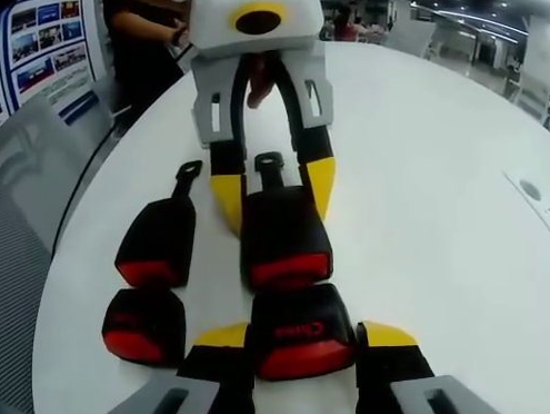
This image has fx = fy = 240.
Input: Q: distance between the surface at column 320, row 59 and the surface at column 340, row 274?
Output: 14 centimeters
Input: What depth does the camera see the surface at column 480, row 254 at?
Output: 13 centimeters
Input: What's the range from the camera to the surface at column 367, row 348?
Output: 7 centimeters
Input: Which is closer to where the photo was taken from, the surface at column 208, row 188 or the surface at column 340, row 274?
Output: The surface at column 340, row 274
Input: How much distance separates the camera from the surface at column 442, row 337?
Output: 10 centimeters
